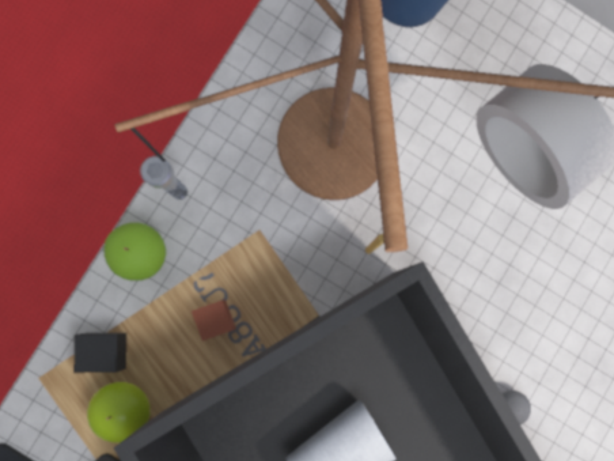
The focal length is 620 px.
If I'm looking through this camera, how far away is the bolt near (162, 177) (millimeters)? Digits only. 523
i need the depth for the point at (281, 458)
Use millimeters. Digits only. 668
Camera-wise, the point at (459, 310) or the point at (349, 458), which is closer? point at (349, 458)
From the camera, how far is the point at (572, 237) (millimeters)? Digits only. 702
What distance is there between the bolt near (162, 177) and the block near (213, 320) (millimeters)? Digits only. 191
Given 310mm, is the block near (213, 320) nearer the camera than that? nope
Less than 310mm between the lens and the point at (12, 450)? nope
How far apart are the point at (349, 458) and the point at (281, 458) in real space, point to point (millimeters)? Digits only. 99
